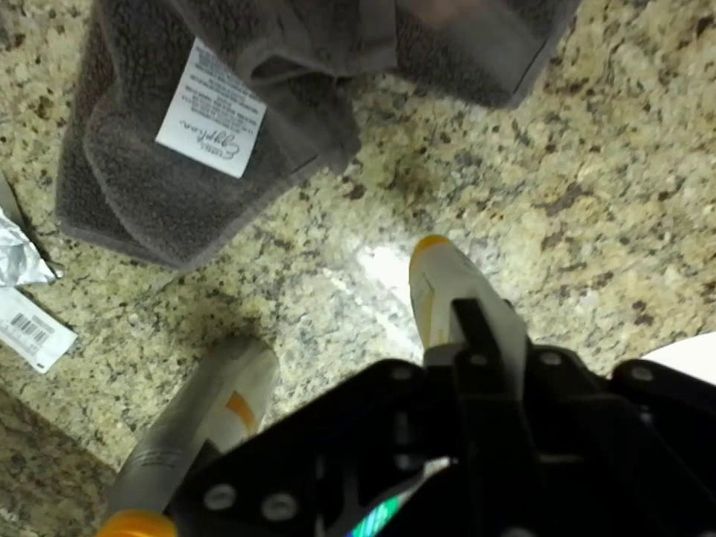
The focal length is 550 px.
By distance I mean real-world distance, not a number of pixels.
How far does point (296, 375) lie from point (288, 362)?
1.2 centimetres

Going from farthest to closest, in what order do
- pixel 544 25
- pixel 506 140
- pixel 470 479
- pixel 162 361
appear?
1. pixel 162 361
2. pixel 506 140
3. pixel 544 25
4. pixel 470 479

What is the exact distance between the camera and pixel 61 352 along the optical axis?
0.393m

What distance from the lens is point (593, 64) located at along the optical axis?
33.5 cm

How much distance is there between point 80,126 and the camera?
0.328 metres

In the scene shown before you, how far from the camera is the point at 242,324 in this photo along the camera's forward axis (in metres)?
0.387

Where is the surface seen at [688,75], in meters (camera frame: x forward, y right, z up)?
(0.334, 0.207, 0.121)

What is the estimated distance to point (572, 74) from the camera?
337 mm

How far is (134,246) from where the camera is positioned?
0.348 metres

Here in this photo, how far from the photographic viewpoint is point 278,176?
32.7cm

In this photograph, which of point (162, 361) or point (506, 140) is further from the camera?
point (162, 361)

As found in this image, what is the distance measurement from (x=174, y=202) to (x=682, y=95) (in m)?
0.315

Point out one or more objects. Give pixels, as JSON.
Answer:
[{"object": "tube", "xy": [441, 280]}]

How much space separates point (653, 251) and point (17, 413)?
45.6 cm

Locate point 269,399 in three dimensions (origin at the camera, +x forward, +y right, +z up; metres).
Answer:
(0.359, -0.057, -0.085)

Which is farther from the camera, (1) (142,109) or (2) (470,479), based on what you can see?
(1) (142,109)

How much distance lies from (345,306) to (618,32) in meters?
0.246

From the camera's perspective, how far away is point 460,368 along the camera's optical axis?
0.123 meters
